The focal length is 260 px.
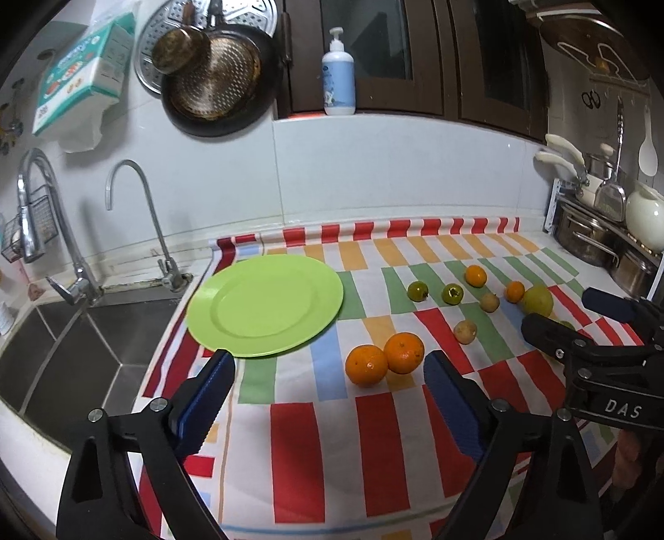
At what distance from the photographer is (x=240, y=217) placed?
47.7 cm

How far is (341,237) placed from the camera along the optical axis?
50.1 cm

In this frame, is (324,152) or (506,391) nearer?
(506,391)

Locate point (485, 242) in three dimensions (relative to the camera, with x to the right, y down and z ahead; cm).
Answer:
(34.4, -8.8, 48.0)

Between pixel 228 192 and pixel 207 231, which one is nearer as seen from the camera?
pixel 228 192

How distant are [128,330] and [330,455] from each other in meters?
0.397

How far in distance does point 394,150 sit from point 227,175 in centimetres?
32.2

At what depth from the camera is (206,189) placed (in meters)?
0.434

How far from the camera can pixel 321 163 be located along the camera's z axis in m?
0.436

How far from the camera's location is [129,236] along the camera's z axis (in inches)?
17.90

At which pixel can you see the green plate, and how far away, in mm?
(266, 305), 344 mm

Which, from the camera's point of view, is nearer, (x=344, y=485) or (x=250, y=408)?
(x=344, y=485)

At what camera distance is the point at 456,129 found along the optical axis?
408mm

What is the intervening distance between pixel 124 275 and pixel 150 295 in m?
0.147

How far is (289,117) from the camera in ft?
1.312

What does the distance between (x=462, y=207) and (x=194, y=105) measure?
58.2cm

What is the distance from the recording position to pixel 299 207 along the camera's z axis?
0.481 metres

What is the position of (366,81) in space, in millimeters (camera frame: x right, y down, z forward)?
(77, -417, 403)
